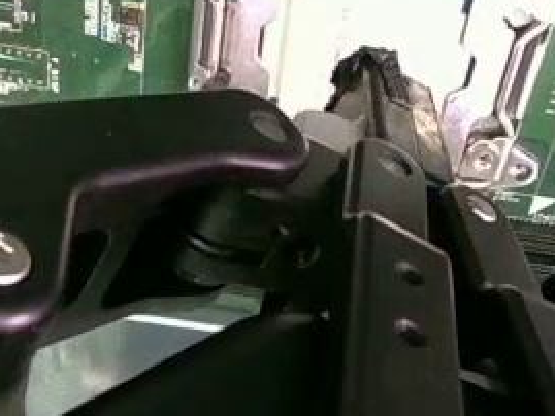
I'd like the distance from the camera to pixel [490, 54]. Round it. Answer: It's about 19 cm away.
Would you say pixel [407, 363] or pixel [467, 178] is farther from the camera? Answer: Pixel [467, 178] is more distant.
what depth is pixel [434, 371] at
Round it. Answer: That's 8 cm.
depth of pixel [318, 297]
Round it. Answer: Maybe 10 cm.
